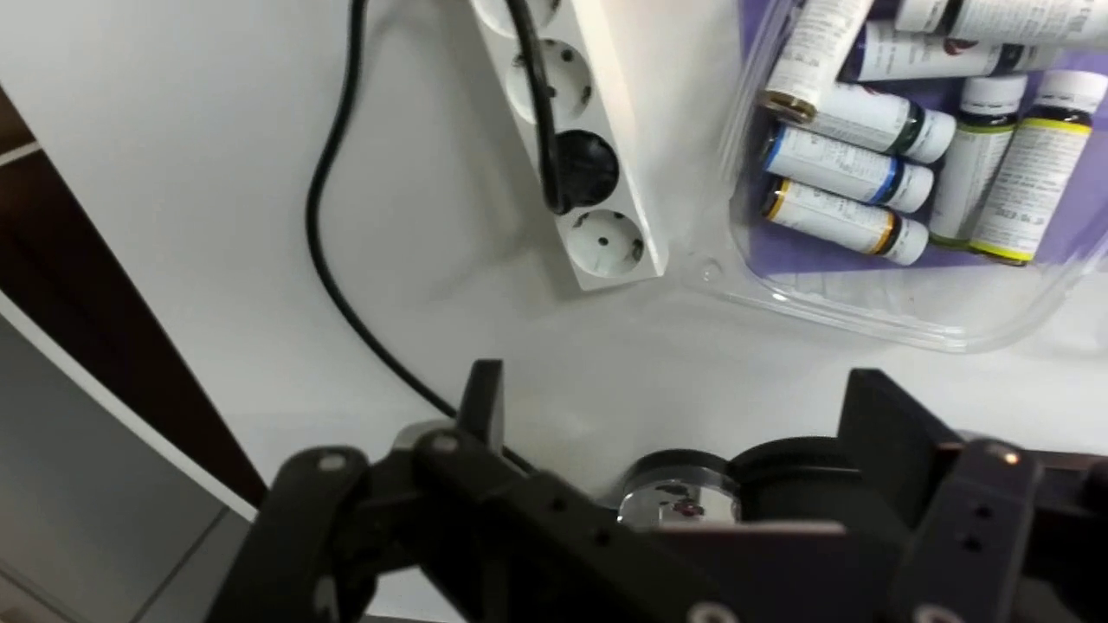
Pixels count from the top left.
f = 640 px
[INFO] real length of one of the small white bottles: 8 cm.
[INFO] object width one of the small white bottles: 2 cm.
